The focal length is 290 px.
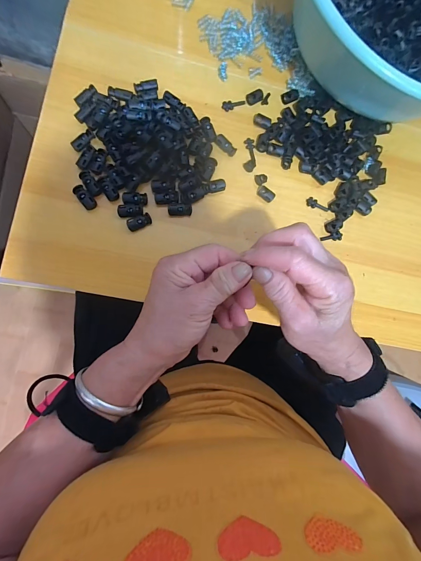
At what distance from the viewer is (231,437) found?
0.235 metres

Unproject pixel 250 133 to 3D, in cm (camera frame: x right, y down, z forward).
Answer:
(5.0, -18.1, 35.9)

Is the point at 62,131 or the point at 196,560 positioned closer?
the point at 196,560

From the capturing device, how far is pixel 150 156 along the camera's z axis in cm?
31.9

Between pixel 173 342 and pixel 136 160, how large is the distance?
212 mm

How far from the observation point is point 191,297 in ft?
0.690

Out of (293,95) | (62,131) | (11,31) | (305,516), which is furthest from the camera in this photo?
(11,31)

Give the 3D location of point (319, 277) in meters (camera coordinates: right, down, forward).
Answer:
(0.080, -0.002, 0.209)

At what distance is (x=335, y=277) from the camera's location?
210mm

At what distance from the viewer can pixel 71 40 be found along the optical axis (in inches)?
13.43

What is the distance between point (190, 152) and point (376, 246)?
0.264 m

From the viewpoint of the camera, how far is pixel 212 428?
0.251 m

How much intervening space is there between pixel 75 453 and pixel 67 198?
0.805 ft

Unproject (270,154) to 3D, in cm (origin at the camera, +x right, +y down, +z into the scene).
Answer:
(7.5, -15.6, 36.0)

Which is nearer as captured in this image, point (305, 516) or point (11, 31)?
point (305, 516)

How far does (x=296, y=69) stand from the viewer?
377 mm

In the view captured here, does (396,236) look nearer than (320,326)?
No

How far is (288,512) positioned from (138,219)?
28.3 cm

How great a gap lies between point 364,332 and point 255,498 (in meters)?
0.271

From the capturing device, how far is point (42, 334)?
78.2 cm

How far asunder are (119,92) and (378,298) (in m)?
0.402

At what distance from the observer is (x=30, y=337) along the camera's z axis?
30.31 inches

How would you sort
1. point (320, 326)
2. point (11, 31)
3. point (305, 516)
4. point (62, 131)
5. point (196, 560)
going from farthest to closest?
point (11, 31) → point (62, 131) → point (320, 326) → point (305, 516) → point (196, 560)
